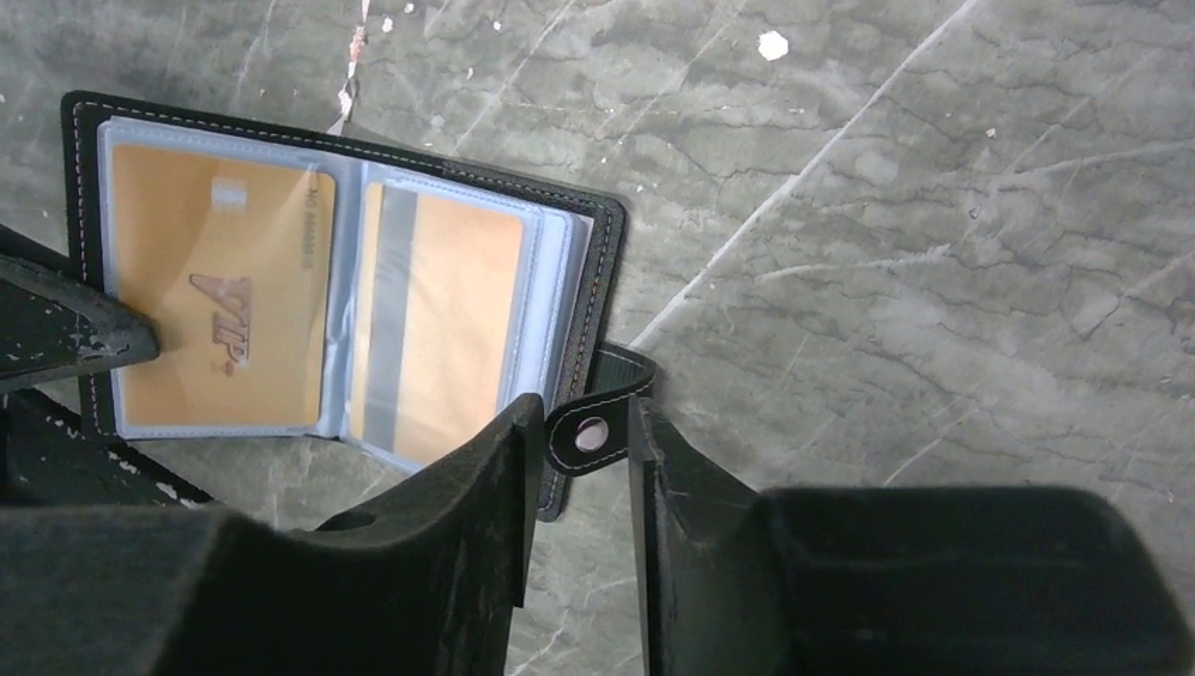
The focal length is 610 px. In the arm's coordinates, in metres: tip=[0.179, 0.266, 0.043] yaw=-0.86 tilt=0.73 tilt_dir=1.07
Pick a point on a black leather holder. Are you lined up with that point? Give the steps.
Black leather holder: at (608, 373)
Going straight down, the gripper lands at: (597, 400)
Offset right in the picture ≈ -0.004 m
Offset up in the picture ≈ 0.001 m
Picture right, in the arm's axes = (cos(yaw), sin(yaw)) = (cos(-0.86), sin(-0.86)) = (0.652, -0.758)
Picture up, in the arm's axes = (-sin(yaw), cos(yaw)) = (0.758, 0.652)
Move = offset right * picture right + offset up * picture up = -0.004 * (0.652, -0.758) + 0.001 * (0.758, 0.652) = (-0.002, 0.004) m
Goal = tip + move = (0.179, 0.266) + (-0.002, 0.004) = (0.177, 0.270) m
Distance to move = sqrt((-0.002)^2 + 0.004^2) = 0.004 m
Lined up (within 0.02 m)? 0.004 < 0.02, so yes
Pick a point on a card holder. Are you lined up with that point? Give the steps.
Card holder: at (367, 280)
Going straight down, the gripper lands at: (597, 400)
Offset right in the picture ≈ -0.081 m
Offset up in the picture ≈ 0.027 m
Picture right, in the arm's axes = (cos(yaw), sin(yaw)) = (cos(-0.86), sin(-0.86)) = (0.652, -0.758)
Picture up, in the arm's axes = (-sin(yaw), cos(yaw)) = (0.758, 0.652)
Move = offset right * picture right + offset up * picture up = -0.081 * (0.652, -0.758) + 0.027 * (0.758, 0.652) = (-0.032, 0.079) m
Goal = tip + move = (0.179, 0.266) + (-0.032, 0.079) = (0.147, 0.345) m
Distance to move = sqrt((-0.032)^2 + 0.079^2) = 0.085 m
Lined up (within 0.02 m)? 0.085 >= 0.02, so no
